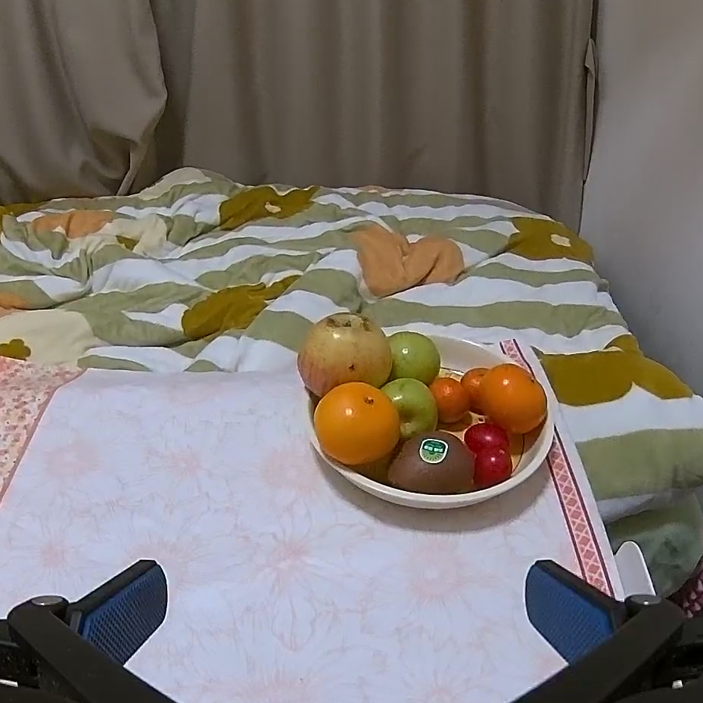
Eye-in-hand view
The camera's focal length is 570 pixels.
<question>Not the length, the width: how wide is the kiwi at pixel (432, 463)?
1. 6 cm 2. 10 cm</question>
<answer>1</answer>
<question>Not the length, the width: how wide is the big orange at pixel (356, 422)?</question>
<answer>6 cm</answer>
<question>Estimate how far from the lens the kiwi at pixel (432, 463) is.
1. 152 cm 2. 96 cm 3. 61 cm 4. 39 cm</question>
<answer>4</answer>
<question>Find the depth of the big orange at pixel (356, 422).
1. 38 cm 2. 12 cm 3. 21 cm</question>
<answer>1</answer>
